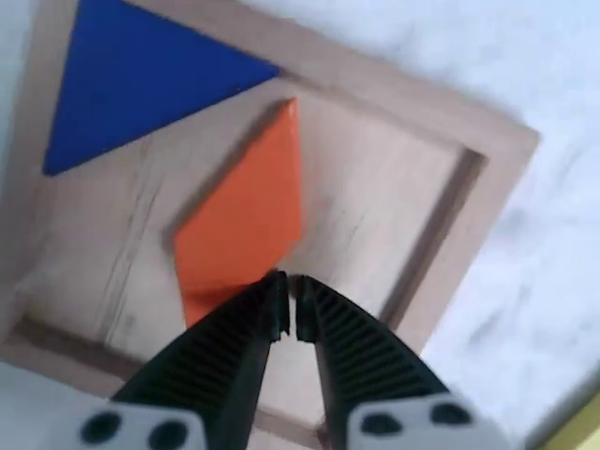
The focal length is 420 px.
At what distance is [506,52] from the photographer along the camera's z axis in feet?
0.363

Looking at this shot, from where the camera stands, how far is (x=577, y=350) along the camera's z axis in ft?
0.445

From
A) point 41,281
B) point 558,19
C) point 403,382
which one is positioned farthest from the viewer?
point 41,281

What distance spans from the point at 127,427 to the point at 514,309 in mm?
113

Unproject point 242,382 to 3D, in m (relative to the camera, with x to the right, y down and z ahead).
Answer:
(-0.011, 0.035, 0.092)

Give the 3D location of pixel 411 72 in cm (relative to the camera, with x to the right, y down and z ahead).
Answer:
(3.1, -3.9, 11.3)

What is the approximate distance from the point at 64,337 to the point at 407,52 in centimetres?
13.7

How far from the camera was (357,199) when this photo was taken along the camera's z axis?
12.2 centimetres

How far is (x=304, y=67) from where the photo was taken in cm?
11.1

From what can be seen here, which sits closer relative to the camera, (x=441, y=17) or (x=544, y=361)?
(x=441, y=17)

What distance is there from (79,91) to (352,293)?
0.317 ft

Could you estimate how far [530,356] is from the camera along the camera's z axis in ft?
0.449

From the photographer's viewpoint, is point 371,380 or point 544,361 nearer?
point 371,380

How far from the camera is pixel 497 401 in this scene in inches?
5.60

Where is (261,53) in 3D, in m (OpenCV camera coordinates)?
(-0.009, -0.043, 0.110)

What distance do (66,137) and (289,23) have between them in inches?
2.70

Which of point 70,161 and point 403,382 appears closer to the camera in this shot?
point 403,382

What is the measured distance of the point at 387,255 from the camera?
0.416 feet

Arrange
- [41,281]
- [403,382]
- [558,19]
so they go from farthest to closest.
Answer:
1. [41,281]
2. [558,19]
3. [403,382]

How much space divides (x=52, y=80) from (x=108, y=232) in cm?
4.5

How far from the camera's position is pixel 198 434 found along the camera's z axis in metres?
0.072

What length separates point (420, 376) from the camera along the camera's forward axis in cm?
8.7

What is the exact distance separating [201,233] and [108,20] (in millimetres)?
61
